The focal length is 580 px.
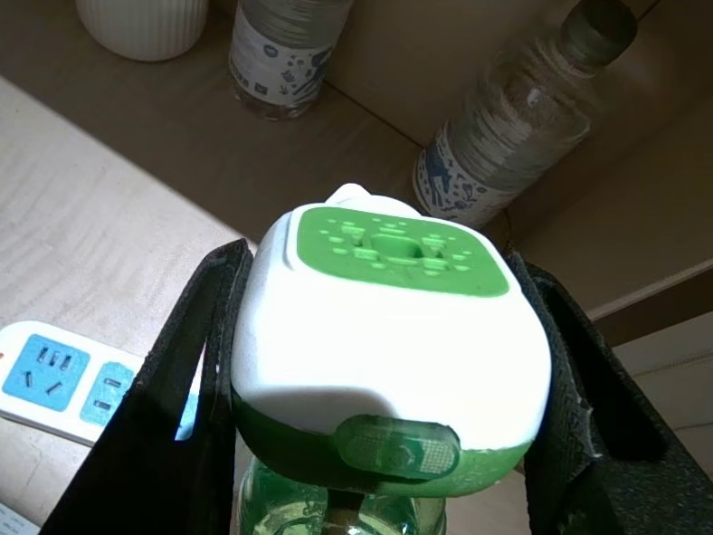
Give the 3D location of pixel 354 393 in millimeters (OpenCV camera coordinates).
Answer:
(-1, 17, 76)

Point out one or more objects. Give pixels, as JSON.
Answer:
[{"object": "green liquid bottle", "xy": [340, 530]}]

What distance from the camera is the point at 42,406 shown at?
29.6 centimetres

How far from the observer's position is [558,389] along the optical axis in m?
0.09

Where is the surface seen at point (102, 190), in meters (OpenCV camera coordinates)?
(-0.170, -0.051, 0.384)

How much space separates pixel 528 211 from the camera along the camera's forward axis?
45.0 centimetres

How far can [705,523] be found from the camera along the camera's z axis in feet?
0.22

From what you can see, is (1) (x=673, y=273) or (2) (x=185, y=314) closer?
(2) (x=185, y=314)

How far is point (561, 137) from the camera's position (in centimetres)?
34.3

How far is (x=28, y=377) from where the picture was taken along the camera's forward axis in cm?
29.9

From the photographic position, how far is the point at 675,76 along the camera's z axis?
0.33 metres

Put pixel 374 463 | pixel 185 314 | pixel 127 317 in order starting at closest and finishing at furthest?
pixel 374 463 < pixel 185 314 < pixel 127 317

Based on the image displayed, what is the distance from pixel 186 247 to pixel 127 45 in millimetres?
158

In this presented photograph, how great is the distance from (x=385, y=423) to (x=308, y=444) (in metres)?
0.01

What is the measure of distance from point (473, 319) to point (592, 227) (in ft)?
0.96

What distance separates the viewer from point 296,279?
3.31 inches

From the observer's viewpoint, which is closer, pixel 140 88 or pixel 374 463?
pixel 374 463

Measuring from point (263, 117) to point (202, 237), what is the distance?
112mm
